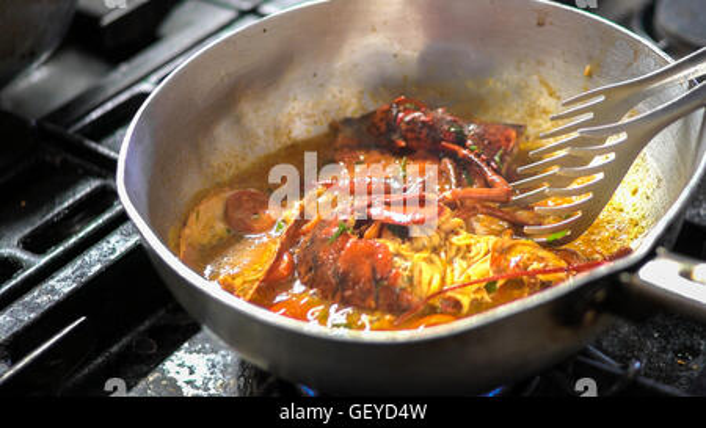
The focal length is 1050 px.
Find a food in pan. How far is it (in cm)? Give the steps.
Location: (383, 226)
Opposite edges: (179, 239), (625, 251)
Apparent span = sqrt((625 - 179)^2 + (251 - 239)^2) = 446 px
Actual span: about 21.0 cm
Distance = focal length * actual span / apparent span = 1050 * 21.0 / 446 = 49.4 cm
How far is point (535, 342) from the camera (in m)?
0.38
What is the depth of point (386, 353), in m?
0.37
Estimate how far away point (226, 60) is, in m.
0.53
